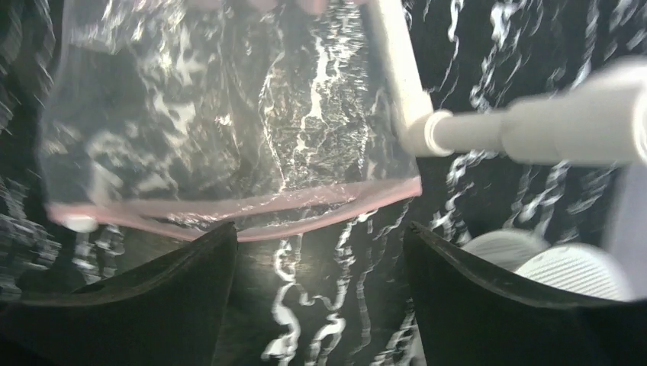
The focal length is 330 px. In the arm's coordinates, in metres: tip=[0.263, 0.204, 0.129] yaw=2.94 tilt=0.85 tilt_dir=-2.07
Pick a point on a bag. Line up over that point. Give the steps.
Bag: pixel (217, 120)
Going straight down, the gripper lands at: (272, 201)
Gap right in the image: about -0.040 m
Gap up in the image: about 0.061 m
Image right, in the arm's axes = (cos(yaw), sin(yaw)) = (cos(2.94), sin(2.94)) = (-0.980, 0.200)
Image up, in the arm's axes = (-sin(yaw), cos(yaw)) = (-0.200, -0.980)
Move = gap right * image right + gap up * image up = -0.040 * (-0.980, 0.200) + 0.061 * (-0.200, -0.980) = (0.027, -0.068) m
New position = tip + move = (0.263, 0.204) + (0.027, -0.068) = (0.290, 0.136) m
Length of the move = sqrt(0.027^2 + (-0.068)^2) = 0.073 m
Lined up to begin with (within 0.02 m)? 0.073 >= 0.02, so no
